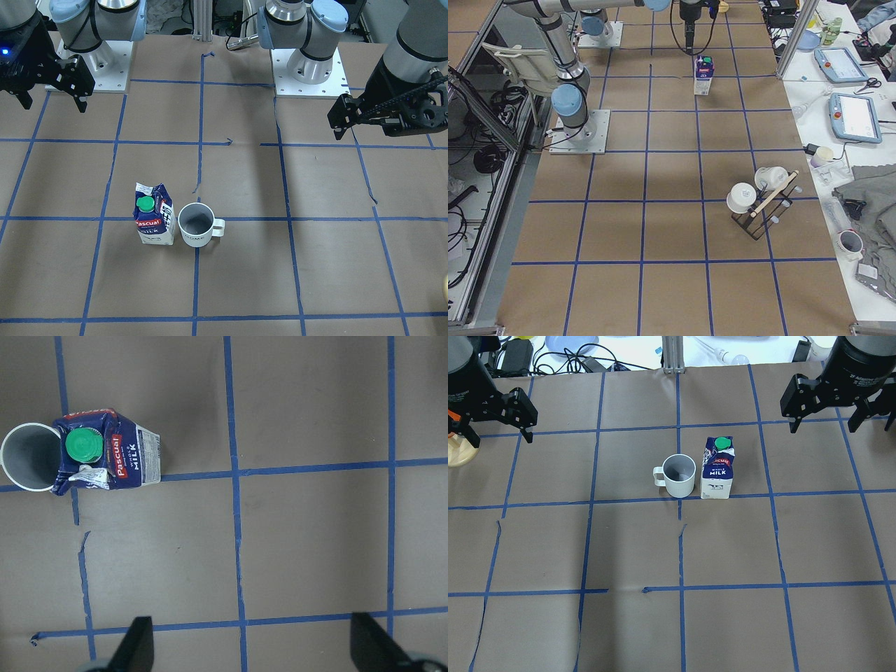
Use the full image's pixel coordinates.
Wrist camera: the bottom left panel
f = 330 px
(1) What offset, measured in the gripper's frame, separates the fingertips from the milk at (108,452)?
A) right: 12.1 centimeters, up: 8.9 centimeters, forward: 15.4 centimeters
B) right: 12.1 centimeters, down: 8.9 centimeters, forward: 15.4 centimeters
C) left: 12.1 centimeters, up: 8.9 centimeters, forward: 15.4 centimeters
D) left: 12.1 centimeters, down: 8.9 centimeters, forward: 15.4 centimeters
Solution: C
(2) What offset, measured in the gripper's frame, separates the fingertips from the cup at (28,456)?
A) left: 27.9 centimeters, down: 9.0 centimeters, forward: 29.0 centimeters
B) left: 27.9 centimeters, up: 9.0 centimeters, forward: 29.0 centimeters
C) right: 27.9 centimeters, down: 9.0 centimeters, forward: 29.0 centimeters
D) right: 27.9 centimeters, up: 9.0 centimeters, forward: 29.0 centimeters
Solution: B
